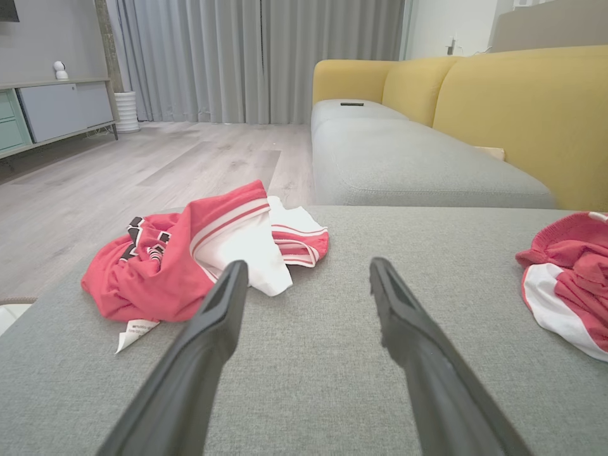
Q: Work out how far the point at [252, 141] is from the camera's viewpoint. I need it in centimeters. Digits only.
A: 290.6
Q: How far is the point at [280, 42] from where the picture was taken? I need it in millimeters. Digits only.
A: 3515
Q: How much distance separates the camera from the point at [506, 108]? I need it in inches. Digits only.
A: 41.4
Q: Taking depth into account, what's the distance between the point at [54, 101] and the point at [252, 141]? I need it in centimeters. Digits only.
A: 146.8
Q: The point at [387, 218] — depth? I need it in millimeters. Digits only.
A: 468
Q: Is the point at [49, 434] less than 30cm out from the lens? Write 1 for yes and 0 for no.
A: 1
